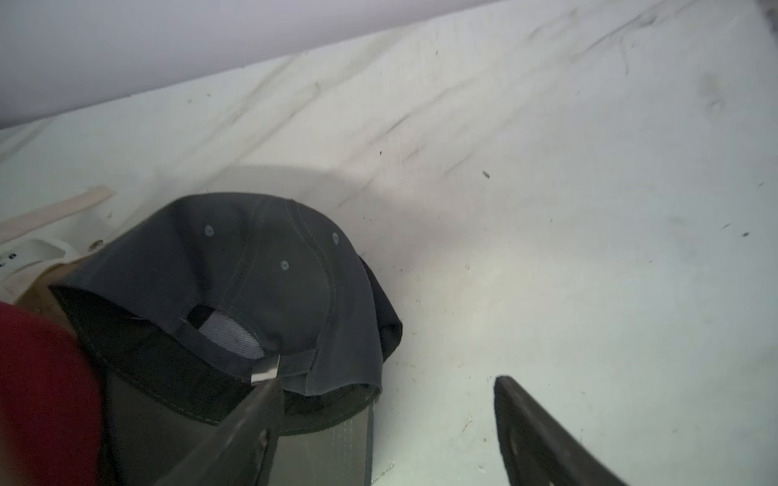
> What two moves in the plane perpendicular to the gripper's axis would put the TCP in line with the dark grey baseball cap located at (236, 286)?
The sideways and vertical offset from the gripper's axis to the dark grey baseball cap located at (236, 286) is 12.4 cm left and 4.7 cm down.
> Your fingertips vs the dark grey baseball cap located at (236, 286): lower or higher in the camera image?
The fingertips are lower in the camera image.
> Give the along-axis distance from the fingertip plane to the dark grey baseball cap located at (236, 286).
12.2 cm or so.
